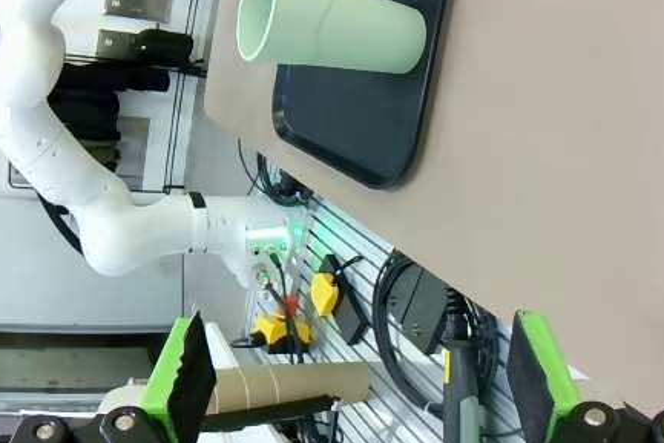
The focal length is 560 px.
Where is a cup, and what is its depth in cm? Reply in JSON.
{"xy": [298, 17], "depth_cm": 43.0}
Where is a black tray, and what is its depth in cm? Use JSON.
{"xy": [351, 118], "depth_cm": 61.9}
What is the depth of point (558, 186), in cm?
37.2
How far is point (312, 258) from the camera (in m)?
0.975
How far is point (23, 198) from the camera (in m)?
3.929
